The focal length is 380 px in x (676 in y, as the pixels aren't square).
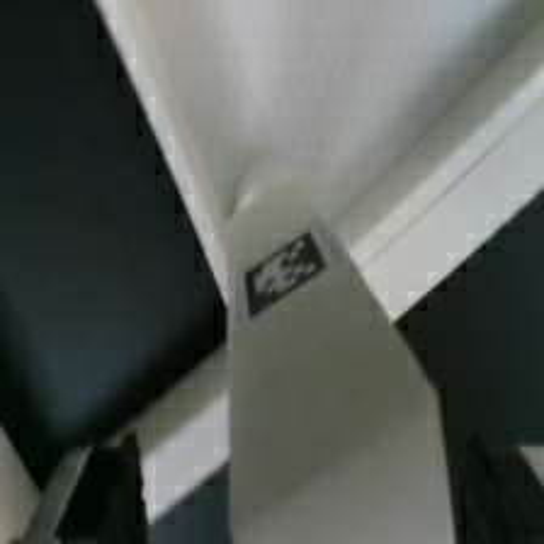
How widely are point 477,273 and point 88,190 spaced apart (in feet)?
0.653

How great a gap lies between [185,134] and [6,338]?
119 mm

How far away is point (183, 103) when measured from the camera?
174mm

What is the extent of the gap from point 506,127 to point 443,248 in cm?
3.7

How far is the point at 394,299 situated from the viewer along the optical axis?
175 mm

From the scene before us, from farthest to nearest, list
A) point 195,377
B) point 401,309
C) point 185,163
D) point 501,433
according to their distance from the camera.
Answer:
point 501,433 → point 195,377 → point 401,309 → point 185,163

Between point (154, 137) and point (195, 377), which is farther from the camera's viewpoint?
point (195, 377)

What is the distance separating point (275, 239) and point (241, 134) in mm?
66

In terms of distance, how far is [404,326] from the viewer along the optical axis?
0.209 meters

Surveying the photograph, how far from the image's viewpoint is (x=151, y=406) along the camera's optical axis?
0.213m

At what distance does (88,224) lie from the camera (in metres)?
0.189

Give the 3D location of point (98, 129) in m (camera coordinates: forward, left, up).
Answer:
(0.179, 0.082, 0.036)

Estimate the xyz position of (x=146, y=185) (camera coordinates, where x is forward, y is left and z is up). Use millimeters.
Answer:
(186, 62, 22)

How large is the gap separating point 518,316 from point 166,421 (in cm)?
19.2

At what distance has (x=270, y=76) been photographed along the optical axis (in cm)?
17.4

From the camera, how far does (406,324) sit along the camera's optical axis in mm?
209

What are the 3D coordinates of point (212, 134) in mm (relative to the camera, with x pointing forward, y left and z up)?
(178, 29, 35)

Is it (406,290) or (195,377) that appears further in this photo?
(195,377)

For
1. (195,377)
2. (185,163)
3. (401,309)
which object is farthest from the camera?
(195,377)

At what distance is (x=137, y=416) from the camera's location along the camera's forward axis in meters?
0.215

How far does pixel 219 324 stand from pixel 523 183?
146mm

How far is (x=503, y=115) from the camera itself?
15.8cm
